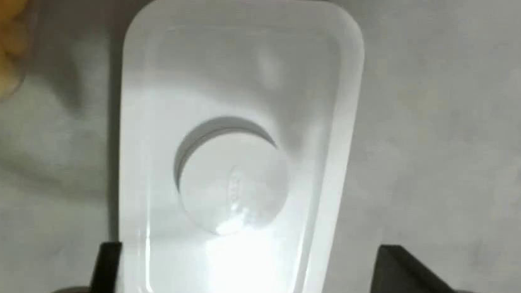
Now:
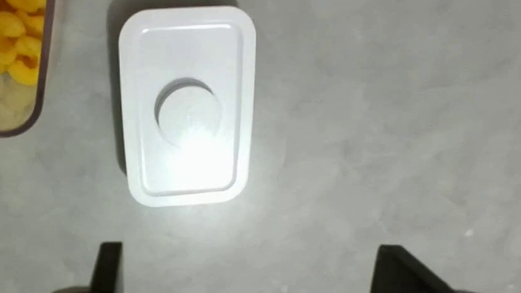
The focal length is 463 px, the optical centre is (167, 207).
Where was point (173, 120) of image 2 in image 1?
[205, 188]
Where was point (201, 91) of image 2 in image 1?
[257, 142]
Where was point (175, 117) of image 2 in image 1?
[207, 184]
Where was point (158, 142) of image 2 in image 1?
[176, 221]
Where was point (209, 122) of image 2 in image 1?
[266, 194]
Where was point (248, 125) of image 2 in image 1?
[330, 205]
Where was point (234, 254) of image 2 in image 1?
out of view
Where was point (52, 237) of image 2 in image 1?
out of view
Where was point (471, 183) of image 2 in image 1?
out of view
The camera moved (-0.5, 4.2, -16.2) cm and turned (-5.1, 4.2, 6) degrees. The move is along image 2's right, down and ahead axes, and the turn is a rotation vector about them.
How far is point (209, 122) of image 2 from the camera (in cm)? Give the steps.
Match in image 1: (266, 194)
Lens distortion: small
Corrected for the turn = (266, 194) rotated by (5.1, -4.2, -6) degrees = (228, 145)
Shift in y = 145 - 122 = 23 px
Pixels from centre = 145 - 207 = -62 px
Depth = (focal length × move down - pixels from centre × move ahead) / shift = (463 × 4.2 - (-62) × (-16.2)) / 23 = (1944.6 - 1004.4) / 23 = 940.2 / 23 = 40.9 cm
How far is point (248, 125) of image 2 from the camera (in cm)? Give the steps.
Match in image 1: (330, 205)
Lens distortion: small
Corrected for the turn = (330, 205) rotated by (5.1, -4.2, -6) degrees = (290, 149)
Shift in x = 290 - 248 = 42 px
Pixels from centre = 290 - 167 = 123 px
Depth = (focal length × move right - pixels from centre × move ahead) / shift = (463 × (-0.5) - 123 × (-16.2)) / 42 = (-231.5 - (-1992.6)) / 42 = 1761.1 / 42 = 41.9 cm
